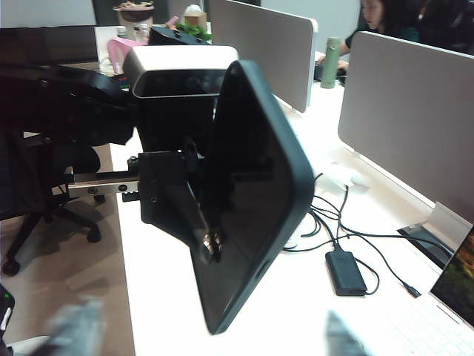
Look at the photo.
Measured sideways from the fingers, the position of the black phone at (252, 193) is 1.2 centimetres right.
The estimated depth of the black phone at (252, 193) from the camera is 15.1 centimetres.
